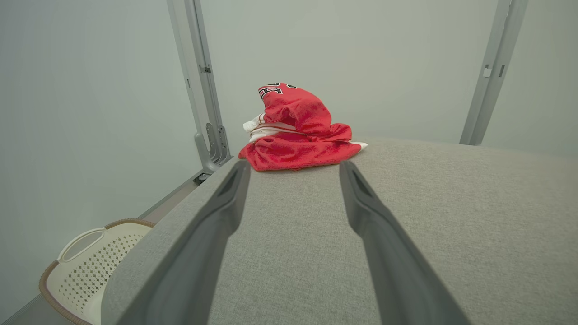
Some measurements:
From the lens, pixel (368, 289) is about 0.202 metres away.
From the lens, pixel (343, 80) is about 0.672 metres away.
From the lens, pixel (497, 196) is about 0.290 metres away.
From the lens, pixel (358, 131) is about 0.725 metres away.
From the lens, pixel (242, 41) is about 0.718 metres away.
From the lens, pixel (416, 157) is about 0.393 metres away.
